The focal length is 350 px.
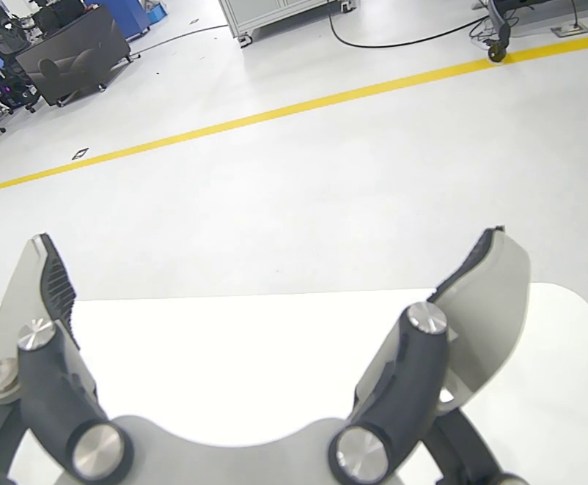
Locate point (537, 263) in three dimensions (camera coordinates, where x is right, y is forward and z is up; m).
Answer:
(0.610, 0.944, -0.053)

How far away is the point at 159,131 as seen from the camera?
6.691ft

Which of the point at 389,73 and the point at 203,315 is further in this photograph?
the point at 389,73

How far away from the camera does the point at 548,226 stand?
39.35 inches

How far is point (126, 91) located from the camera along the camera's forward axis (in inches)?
107.04

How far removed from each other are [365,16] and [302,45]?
19.06 inches

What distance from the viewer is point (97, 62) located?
2582 mm

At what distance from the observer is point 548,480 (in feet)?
0.722

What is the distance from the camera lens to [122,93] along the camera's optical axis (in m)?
2.717

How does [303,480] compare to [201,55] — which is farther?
[201,55]

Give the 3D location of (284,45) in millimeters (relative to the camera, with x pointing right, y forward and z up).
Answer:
(-76, 2407, 1426)

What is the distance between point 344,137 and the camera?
59.72 inches

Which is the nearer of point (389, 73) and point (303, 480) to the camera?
point (303, 480)

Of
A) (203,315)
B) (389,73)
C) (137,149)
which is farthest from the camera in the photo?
(137,149)

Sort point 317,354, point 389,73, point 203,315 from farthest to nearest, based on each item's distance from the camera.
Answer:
1. point 389,73
2. point 203,315
3. point 317,354

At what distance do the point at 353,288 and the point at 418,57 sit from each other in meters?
1.376

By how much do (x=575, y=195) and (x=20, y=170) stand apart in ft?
10.335

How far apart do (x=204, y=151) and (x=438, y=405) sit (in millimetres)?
1866

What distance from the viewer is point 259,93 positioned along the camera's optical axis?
1999mm

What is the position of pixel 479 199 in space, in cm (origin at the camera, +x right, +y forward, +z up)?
(55.8, 111.9, 13.0)

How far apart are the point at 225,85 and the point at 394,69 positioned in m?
1.090

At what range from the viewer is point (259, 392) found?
29.9 cm

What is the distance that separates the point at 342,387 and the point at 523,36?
1.972m
